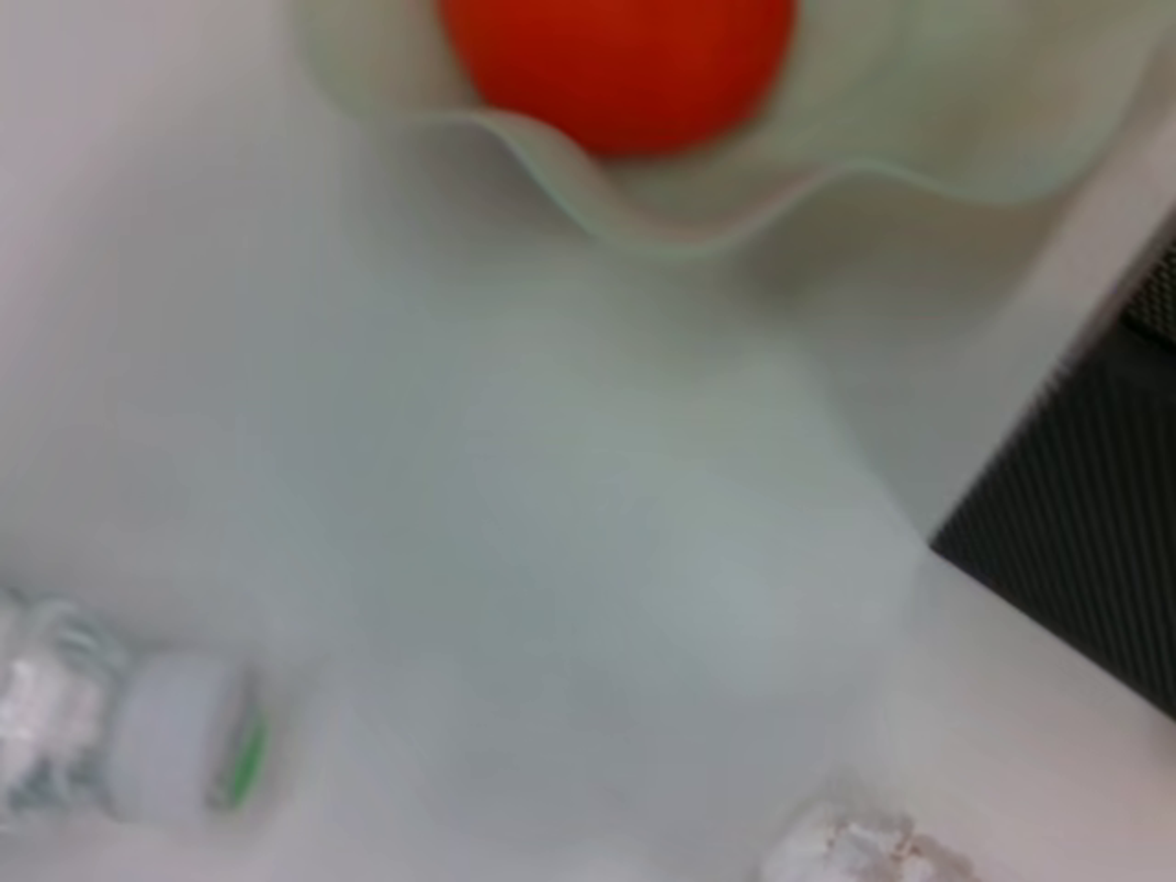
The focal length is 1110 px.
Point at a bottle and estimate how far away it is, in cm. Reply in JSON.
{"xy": [116, 730], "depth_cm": 21.0}
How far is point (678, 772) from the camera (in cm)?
23.2
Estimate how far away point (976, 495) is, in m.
0.207
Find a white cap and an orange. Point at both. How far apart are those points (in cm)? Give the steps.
White cap: pixel (186, 748), depth ≈ 20.3 cm
Orange: pixel (638, 78), depth ≈ 24.1 cm
Offset across the image ≈ 15.8 cm
Depth offset = 24.1 - 20.3 = 3.8 cm
Distance = √(offset across the image² + depth offset²) = √(15.8² + 3.8²) = 16.3 cm
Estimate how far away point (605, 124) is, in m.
0.248
